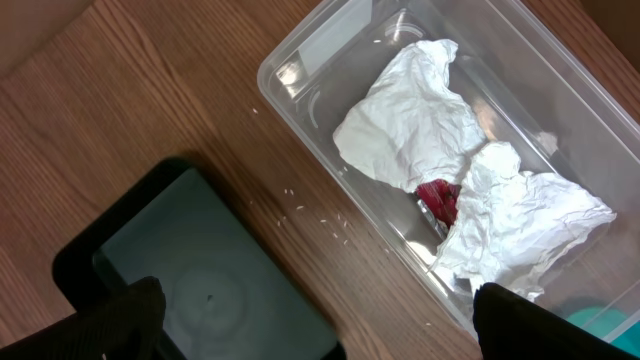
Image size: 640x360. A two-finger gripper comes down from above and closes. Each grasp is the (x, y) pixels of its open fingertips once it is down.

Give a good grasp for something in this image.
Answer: [[444, 324], [465, 300]]

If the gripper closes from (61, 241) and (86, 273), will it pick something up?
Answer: No

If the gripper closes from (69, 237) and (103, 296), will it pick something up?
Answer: No

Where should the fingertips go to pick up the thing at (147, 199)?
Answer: [[109, 199], [134, 231]]

